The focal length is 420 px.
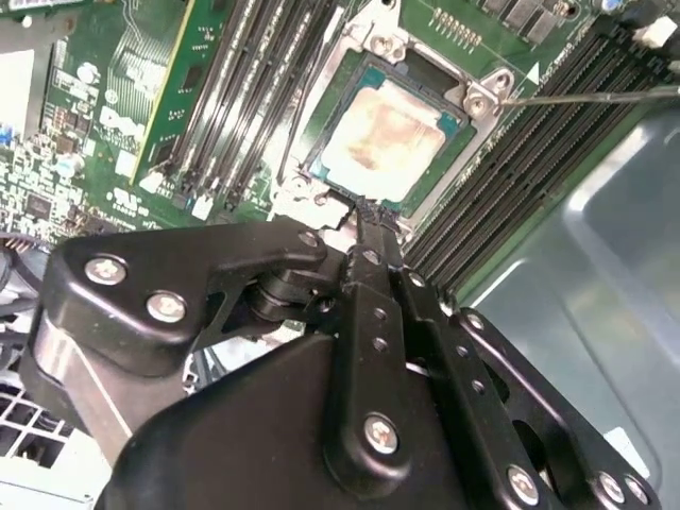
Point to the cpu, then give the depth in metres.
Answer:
[385, 145], 0.179 metres

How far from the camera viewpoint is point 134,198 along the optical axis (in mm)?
206

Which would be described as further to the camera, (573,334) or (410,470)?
(573,334)

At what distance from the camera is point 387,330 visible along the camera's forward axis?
0.291 ft

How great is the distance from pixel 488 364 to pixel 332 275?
0.046 meters

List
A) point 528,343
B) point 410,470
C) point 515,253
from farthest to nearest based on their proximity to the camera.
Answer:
point 515,253
point 528,343
point 410,470

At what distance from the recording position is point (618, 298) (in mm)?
158

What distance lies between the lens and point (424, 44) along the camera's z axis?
163 mm

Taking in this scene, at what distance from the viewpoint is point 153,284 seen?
0.237 feet

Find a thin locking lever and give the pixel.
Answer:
[596, 97]

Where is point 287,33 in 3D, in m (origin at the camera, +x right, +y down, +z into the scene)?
(-0.019, -0.084, 0.161)

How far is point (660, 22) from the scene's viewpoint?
0.472 feet

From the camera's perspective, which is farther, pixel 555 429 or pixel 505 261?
pixel 505 261

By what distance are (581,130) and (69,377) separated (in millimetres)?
201

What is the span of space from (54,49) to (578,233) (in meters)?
0.234

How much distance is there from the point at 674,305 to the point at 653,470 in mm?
53

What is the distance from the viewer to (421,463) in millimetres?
69

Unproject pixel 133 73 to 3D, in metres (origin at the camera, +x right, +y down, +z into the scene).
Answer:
(-0.084, -0.074, 0.172)

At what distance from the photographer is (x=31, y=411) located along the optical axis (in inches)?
8.83
